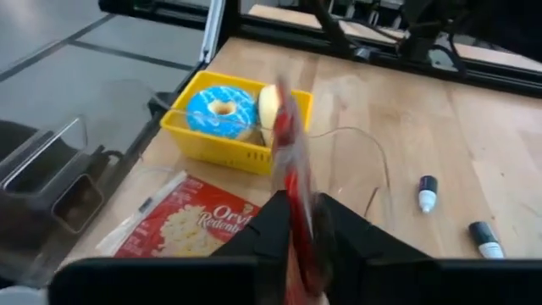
Input: The small bottle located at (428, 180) or the red popcorn pack: which is farther from the fingertips of the gripper?
Output: The small bottle.
Input: As the frame is displayed, does the red popcorn pack sit down or up from the donut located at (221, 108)?
Output: Down.
Input: quick one: does the small bottle move right or left to get to the donut?
Output: Left.
